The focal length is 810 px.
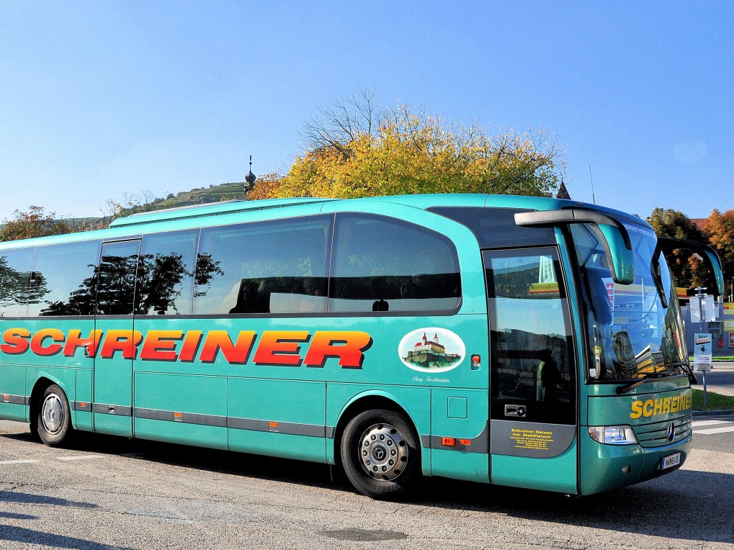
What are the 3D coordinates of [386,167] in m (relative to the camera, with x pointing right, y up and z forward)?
(0.80, 4.42, 33.11)

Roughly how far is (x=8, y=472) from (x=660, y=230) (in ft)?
215

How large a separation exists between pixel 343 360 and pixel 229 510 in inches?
81.8

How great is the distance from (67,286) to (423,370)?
22.6 feet

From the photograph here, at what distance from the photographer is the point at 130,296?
11.6 metres

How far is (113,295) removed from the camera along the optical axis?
39.1 ft

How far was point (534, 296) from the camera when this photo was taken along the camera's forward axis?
779cm

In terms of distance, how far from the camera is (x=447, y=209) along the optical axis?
854 centimetres

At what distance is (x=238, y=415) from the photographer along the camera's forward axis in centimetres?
1006

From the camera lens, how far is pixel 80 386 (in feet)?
40.0

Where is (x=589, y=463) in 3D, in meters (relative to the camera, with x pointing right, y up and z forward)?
(2.02, -1.71, 7.36)

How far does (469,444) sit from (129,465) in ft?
17.2

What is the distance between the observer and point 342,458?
8.96 m

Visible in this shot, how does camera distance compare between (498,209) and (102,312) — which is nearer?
(498,209)

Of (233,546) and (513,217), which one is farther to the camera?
(513,217)

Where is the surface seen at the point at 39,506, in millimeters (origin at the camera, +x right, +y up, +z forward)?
(-3227, -2280, 7873)

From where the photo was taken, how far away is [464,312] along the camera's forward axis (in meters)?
8.16

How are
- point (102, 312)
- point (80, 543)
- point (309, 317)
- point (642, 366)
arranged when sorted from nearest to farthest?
point (80, 543), point (642, 366), point (309, 317), point (102, 312)

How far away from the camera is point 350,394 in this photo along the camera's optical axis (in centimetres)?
895

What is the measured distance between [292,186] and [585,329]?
34.9 meters

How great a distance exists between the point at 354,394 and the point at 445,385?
3.88 ft

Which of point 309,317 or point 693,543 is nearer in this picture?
point 693,543

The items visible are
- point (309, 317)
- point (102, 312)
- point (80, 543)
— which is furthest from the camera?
point (102, 312)
